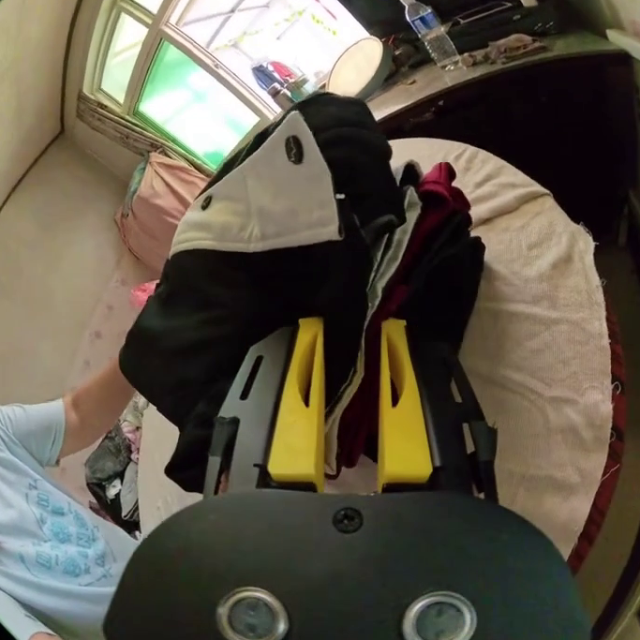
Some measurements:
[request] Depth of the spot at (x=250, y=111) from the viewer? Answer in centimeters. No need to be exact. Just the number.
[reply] 138
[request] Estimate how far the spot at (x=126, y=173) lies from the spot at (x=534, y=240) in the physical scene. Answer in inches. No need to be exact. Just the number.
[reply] 120
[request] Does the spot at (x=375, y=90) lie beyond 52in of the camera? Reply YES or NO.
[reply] NO.
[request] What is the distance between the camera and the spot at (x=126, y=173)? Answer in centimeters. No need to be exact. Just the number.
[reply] 193
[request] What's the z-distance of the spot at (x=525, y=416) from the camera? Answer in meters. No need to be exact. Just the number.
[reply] 0.16
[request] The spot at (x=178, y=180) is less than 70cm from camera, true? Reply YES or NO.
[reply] NO.
